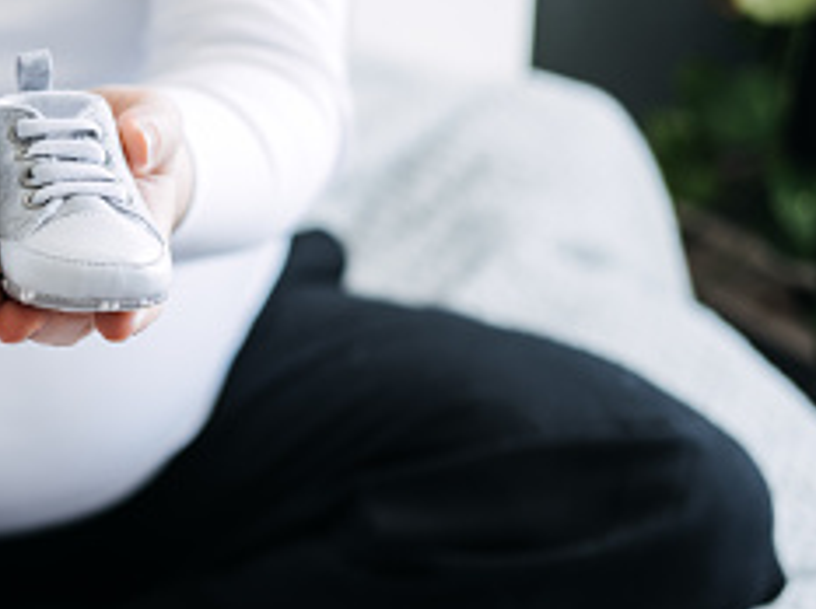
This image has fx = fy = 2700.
<question>Which is farther from the spot the photo was taken from, the spot at pixel (635,404) or the baby shoe at (68,201)?
(1) the baby shoe at (68,201)
(2) the spot at pixel (635,404)</question>
<answer>(2) the spot at pixel (635,404)</answer>
<question>Calculate the distance from the spot at pixel (544,544) to the baby shoe at (68,201).
(1) 75.1 centimeters
(2) 15.9 centimeters
(3) 34.6 centimeters
(4) 7.3 centimeters</question>
<answer>(3) 34.6 centimeters</answer>
<question>What's the camera depth reading for the spot at pixel (190,316)?
(1) 268.5 centimeters
(2) 120.7 centimeters
(3) 180.0 centimeters
(4) 400.4 centimeters</question>
<answer>(2) 120.7 centimeters</answer>
<question>How far away does the spot at pixel (544,544) sit from the point where this was shot?
(1) 76.6 centimeters
(2) 184.4 centimeters
(3) 286.0 centimeters
(4) 118.9 centimeters</question>
<answer>(4) 118.9 centimeters</answer>
